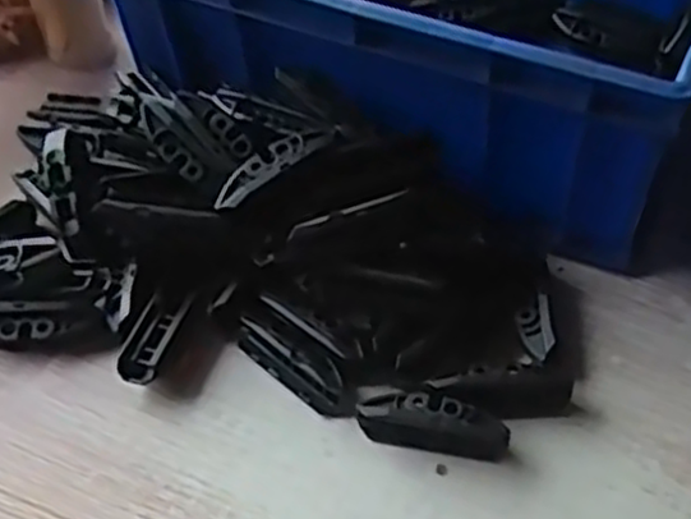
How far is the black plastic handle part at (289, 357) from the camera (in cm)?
43.3
